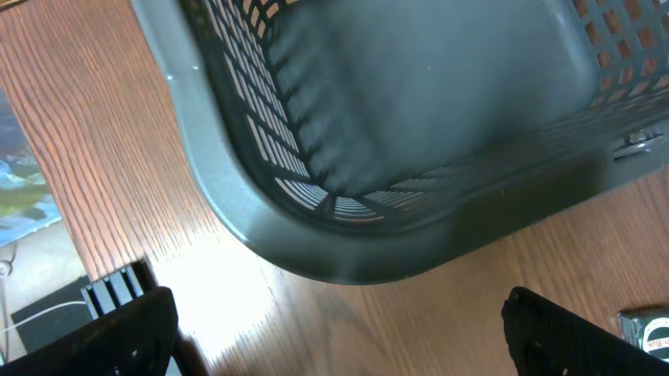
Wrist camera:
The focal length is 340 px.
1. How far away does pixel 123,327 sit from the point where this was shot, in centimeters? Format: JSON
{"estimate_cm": 7.4}
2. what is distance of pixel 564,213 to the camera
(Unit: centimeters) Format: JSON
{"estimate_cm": 41.6}
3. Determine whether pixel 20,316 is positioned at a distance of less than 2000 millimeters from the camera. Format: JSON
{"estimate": true}
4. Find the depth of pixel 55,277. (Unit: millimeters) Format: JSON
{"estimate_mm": 1067}
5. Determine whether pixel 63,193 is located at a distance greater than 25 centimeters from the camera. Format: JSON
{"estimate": true}
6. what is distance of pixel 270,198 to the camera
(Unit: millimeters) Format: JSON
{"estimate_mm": 149}
